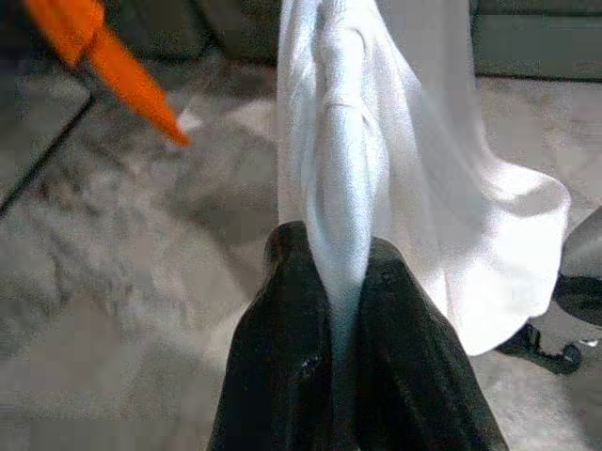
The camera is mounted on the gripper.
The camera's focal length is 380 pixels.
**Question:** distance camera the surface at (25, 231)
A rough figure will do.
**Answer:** Around 40 inches.

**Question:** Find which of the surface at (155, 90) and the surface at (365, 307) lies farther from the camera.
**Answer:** The surface at (155, 90).

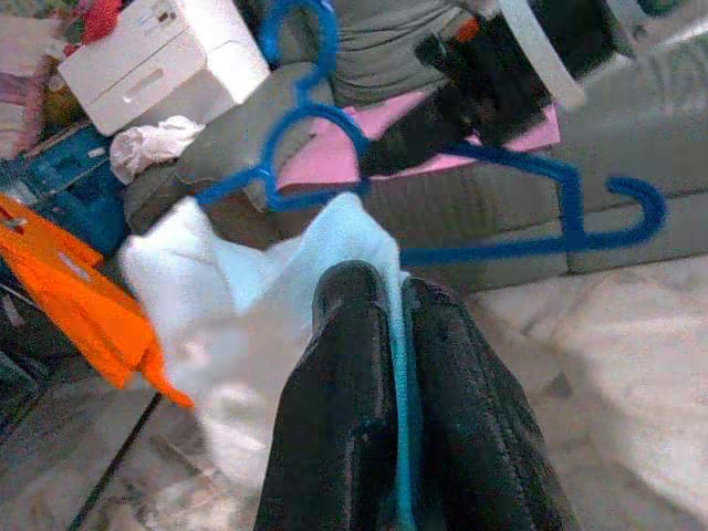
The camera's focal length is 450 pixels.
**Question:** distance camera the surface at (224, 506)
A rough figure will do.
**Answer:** Around 36 inches.

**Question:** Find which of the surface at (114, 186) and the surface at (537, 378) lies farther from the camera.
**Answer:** The surface at (114, 186).

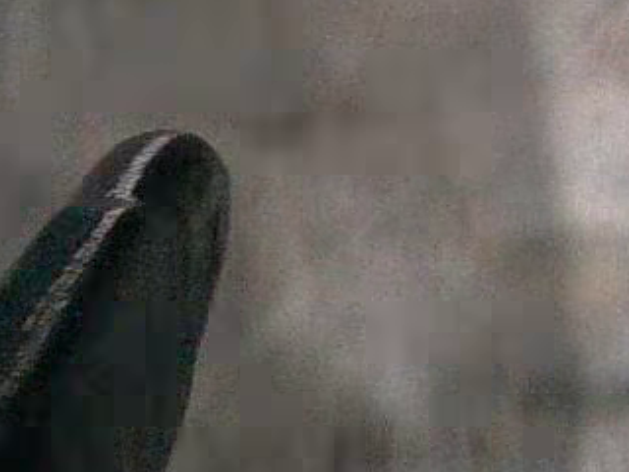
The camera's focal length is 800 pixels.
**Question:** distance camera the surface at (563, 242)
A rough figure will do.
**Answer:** Around 27 inches.

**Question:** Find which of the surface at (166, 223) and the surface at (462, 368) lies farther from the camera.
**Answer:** The surface at (462, 368).

